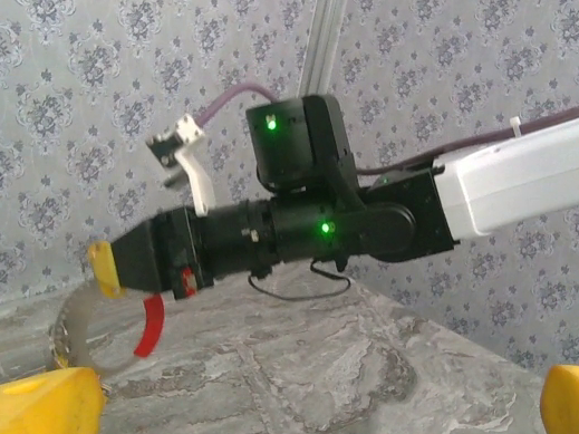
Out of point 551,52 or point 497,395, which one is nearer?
point 497,395

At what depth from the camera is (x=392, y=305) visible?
73.8 cm

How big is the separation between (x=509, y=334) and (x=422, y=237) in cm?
53.6

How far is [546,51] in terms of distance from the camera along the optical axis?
2.080 ft

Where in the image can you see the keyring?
[150,326]

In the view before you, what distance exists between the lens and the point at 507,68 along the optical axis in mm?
670

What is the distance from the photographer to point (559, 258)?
0.653 metres

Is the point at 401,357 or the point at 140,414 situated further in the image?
the point at 401,357

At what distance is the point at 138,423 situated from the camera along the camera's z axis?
0.423 m

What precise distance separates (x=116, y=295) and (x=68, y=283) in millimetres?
324

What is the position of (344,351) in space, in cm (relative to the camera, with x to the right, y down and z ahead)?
(7.5, 18.4, 59.0)

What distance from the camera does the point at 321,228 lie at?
1.081ft

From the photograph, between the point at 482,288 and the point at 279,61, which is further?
the point at 279,61

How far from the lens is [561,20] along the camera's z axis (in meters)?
0.616

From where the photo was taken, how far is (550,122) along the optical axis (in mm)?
275

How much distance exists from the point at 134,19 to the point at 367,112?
1.421ft

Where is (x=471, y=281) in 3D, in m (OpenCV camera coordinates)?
(0.318, 0.113, 0.746)

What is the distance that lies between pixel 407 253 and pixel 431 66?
0.550m
